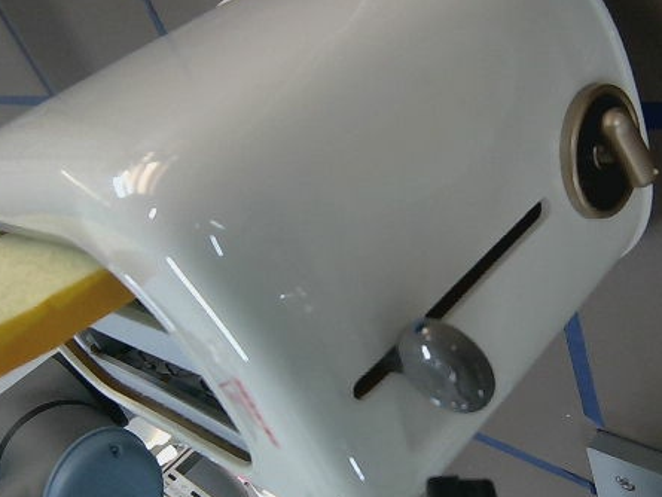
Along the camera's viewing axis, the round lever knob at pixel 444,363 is 140 millimetres out.
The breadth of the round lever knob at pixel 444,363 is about 22 millimetres.
